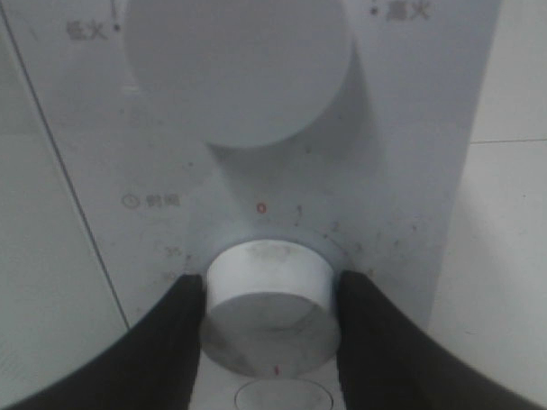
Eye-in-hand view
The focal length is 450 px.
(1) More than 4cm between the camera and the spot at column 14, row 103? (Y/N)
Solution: Y
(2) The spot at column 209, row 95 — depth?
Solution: 7.6cm
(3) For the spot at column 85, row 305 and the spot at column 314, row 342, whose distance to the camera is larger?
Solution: the spot at column 85, row 305
